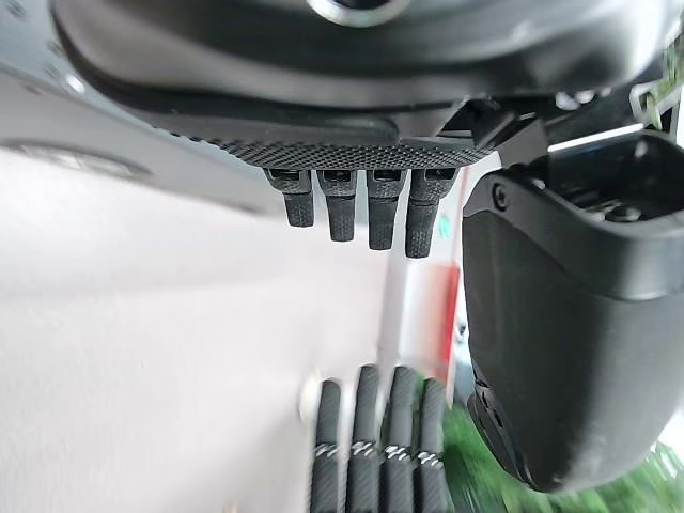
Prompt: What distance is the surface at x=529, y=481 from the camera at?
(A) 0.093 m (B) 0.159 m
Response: A

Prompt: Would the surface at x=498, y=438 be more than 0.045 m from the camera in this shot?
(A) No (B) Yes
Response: B

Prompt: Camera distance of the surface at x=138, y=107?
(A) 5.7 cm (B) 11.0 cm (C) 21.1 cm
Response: A

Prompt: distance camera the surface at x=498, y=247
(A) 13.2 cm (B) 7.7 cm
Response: B

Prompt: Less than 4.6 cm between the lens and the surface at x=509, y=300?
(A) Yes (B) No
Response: B

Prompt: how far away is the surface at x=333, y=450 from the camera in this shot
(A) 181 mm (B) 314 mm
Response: A

